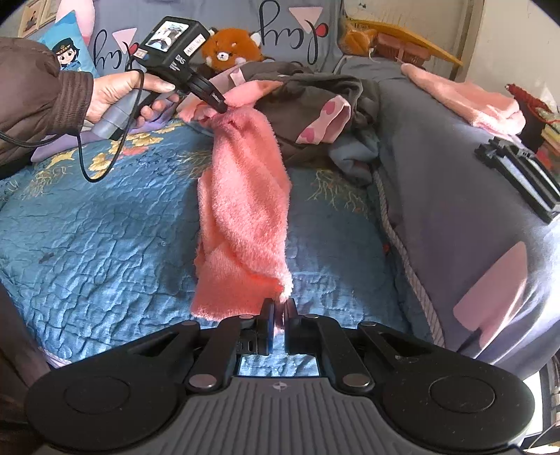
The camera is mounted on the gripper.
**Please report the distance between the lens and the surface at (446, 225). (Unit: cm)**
About 23.5 cm

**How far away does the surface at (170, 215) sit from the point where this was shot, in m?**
About 0.317 m

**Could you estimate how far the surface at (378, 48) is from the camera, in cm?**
About 58.0 cm

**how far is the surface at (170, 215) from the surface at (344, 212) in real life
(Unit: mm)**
About 238 mm

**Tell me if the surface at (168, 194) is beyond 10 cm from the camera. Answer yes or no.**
Yes

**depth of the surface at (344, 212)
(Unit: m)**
About 0.358 m

